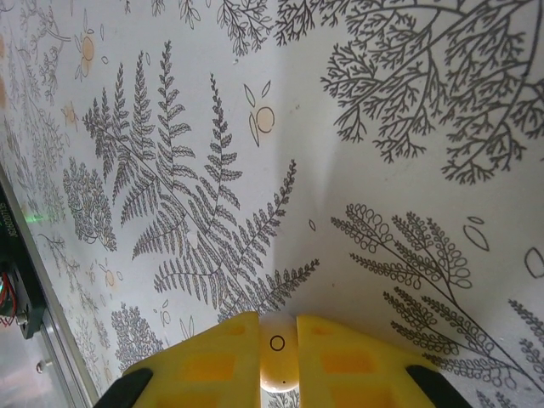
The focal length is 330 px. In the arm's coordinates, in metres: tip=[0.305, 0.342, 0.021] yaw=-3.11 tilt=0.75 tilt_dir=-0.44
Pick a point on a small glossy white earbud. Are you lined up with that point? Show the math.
Small glossy white earbud: at (276, 357)
Spot straight below the gripper: (278, 330)
Offset right in the image: about 0.002 m
Offset up in the image: about -0.006 m
Image right, in the arm's axes = (cos(yaw), sin(yaw)) = (cos(-3.11), sin(-3.11)) = (-1.000, -0.032)
Image up, in the arm's axes = (-sin(yaw), cos(yaw)) = (0.032, -1.000)
Move = offset right * image right + offset up * image up = 0.002 * (-1.000, -0.032) + (-0.006) * (0.032, -1.000) = (-0.002, 0.006) m
New position = tip + move = (0.305, 0.342) + (-0.002, 0.006) = (0.303, 0.348) m
Distance to move = sqrt((-0.002)^2 + 0.006^2) = 0.006 m
Lined up (within 0.02 m)? 0.006 < 0.02, so yes
